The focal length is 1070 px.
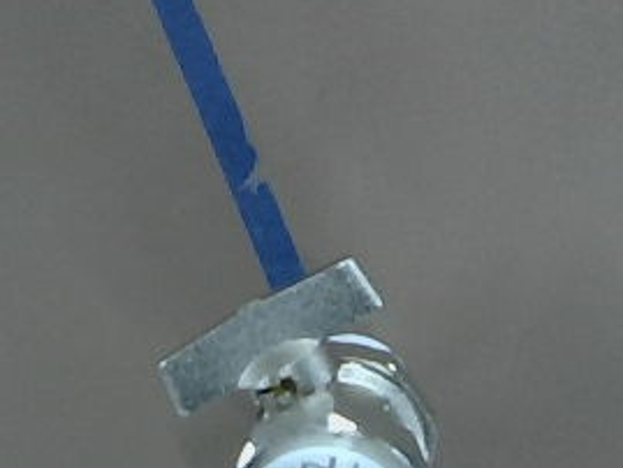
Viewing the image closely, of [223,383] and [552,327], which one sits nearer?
[223,383]

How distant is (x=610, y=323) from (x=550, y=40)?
0.072 meters

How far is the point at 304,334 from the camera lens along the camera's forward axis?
229 mm

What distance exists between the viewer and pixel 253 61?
0.877ft

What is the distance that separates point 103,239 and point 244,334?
0.067 metres

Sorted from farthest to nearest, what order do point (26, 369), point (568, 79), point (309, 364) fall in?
1. point (26, 369)
2. point (568, 79)
3. point (309, 364)

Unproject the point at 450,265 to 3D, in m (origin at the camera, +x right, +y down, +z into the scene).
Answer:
(0.035, 0.008, 0.274)

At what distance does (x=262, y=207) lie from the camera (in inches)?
10.81

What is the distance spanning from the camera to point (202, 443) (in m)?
0.288

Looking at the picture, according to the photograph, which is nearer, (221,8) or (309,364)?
(309,364)

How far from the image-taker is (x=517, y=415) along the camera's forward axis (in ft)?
0.918

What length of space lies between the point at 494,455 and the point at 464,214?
62 millimetres

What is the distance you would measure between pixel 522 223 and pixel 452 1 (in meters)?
0.058

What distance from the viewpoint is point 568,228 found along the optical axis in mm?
269

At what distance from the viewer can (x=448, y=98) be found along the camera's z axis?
26.5 centimetres

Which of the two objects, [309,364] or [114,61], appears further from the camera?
[114,61]

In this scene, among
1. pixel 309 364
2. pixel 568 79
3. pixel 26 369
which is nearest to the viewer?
pixel 309 364

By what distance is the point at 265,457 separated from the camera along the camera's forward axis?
0.212 m

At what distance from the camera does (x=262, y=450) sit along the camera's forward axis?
0.216 meters

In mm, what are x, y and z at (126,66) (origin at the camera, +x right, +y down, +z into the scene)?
(-48, -43, 270)

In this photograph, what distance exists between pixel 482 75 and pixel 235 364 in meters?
0.095

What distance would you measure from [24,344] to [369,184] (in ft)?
0.334

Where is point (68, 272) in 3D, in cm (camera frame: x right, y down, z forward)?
(-6.4, 1.0, 28.2)
